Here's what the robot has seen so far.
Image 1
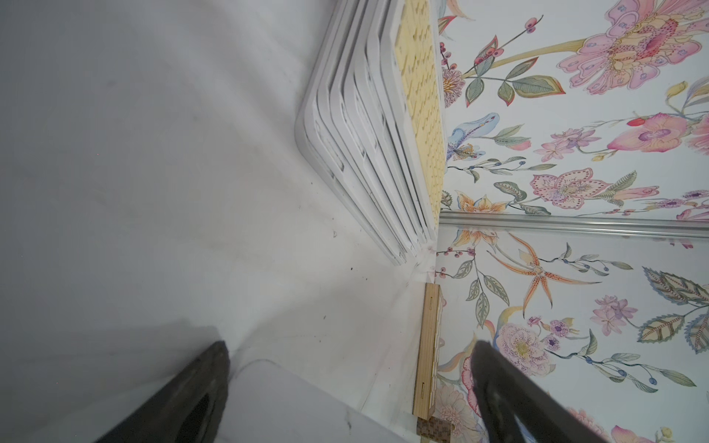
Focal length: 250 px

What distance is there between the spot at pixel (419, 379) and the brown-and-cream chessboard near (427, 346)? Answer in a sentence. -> It's about 6.1 cm.
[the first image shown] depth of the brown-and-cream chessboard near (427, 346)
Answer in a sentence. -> I'd estimate 51.2 cm.
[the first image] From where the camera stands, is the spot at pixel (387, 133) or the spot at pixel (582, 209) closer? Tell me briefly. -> The spot at pixel (387, 133), it seems.
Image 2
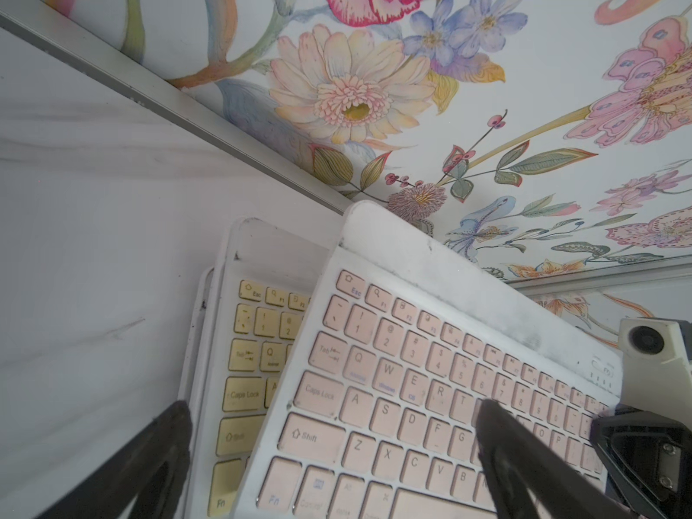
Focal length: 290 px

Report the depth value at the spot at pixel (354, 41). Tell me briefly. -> Somewhere near 20.3 cm.
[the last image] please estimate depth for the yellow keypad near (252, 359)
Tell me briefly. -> Estimated at 15.1 cm.
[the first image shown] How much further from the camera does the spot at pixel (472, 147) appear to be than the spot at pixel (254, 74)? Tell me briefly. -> Approximately 46.1 cm.
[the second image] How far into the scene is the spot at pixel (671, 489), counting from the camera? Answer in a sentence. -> It's 20.6 cm away.
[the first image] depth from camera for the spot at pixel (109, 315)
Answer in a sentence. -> Its depth is about 6.5 cm.
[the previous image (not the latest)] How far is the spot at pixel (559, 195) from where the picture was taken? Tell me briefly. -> Roughly 63.2 cm from the viewpoint.
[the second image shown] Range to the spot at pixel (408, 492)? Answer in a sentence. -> It's about 13.7 cm away.
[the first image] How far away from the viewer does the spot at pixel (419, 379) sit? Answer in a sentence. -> It's about 49.2 cm away.
